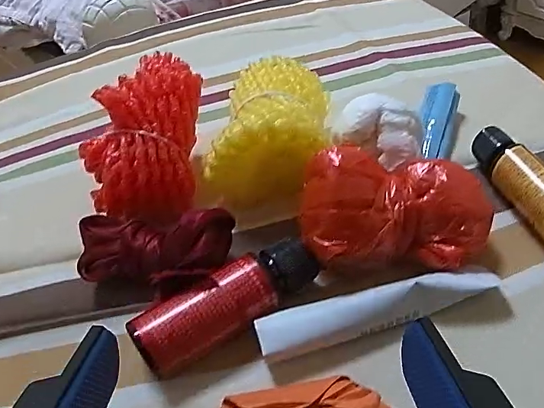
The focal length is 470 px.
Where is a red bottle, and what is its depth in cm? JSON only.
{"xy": [207, 318], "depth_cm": 15.4}
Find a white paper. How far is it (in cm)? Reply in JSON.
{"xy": [368, 310], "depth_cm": 15.4}
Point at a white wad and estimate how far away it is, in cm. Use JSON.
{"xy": [378, 126], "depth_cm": 19.6}
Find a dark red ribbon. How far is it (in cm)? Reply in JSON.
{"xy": [154, 244], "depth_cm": 17.9}
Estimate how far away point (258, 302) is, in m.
0.160
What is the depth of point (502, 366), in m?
0.142
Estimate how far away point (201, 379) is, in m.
0.158
